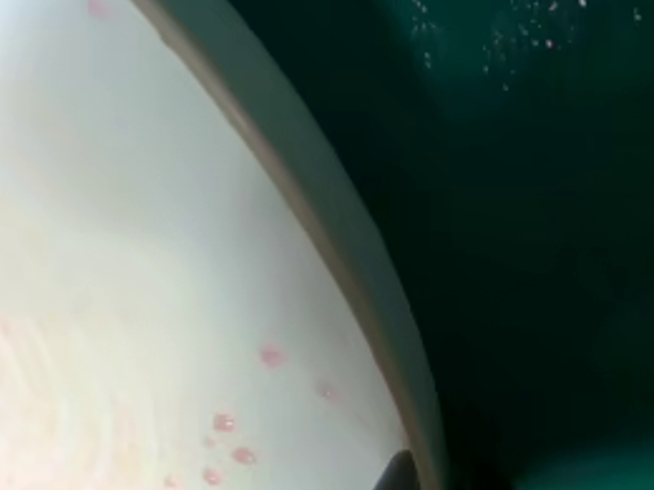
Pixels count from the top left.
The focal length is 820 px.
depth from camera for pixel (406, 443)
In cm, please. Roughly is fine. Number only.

10

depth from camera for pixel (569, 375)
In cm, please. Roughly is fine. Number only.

9

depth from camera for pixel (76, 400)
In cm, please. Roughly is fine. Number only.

12

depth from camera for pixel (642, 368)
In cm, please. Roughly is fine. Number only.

8

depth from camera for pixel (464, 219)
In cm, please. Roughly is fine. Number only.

8

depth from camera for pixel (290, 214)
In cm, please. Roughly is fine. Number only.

9

